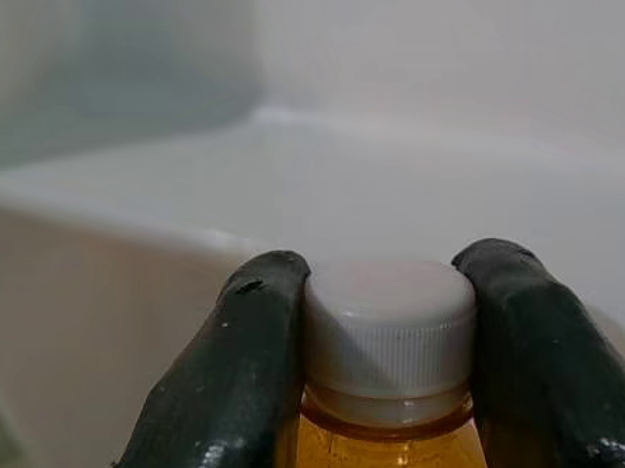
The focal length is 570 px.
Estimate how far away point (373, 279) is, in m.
0.086
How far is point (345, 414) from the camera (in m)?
0.081
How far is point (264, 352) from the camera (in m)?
0.066
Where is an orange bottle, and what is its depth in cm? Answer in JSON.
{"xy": [404, 307], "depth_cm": 8.0}
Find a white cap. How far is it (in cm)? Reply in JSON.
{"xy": [388, 329], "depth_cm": 7.9}
